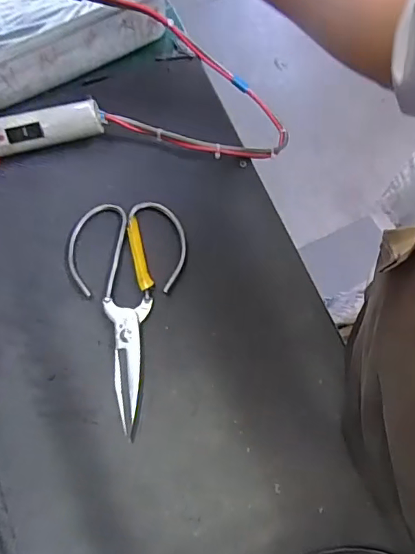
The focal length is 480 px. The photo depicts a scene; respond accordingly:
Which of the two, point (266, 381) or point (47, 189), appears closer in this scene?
point (266, 381)

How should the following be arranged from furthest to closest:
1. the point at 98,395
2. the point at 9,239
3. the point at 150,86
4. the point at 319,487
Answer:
the point at 150,86 > the point at 9,239 > the point at 98,395 > the point at 319,487

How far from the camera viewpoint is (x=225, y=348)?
0.412 m

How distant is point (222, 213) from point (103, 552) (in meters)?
0.299

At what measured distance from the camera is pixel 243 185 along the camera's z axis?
45.9cm

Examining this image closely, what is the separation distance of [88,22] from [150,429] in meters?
0.371

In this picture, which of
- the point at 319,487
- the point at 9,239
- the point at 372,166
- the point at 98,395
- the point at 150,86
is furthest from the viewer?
the point at 372,166

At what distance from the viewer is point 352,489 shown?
360mm

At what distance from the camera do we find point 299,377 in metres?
0.400

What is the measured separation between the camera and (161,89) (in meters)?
0.510

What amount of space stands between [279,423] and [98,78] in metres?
0.389

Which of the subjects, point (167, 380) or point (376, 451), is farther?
point (167, 380)

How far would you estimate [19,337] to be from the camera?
423mm

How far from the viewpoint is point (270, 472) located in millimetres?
375

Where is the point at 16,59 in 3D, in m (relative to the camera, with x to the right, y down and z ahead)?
(-0.173, -0.198, 0.458)

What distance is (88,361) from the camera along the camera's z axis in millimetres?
415

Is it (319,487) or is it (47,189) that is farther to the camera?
(47,189)

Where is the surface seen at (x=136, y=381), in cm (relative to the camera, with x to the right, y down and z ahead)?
(-5.8, 8.8, 39.8)

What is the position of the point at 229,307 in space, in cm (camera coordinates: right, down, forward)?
(2.1, 2.8, 42.4)

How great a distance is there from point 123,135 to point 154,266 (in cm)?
14.8

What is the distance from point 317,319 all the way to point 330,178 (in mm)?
984

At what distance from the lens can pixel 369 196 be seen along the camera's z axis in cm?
131.5

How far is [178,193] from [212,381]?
0.593 ft
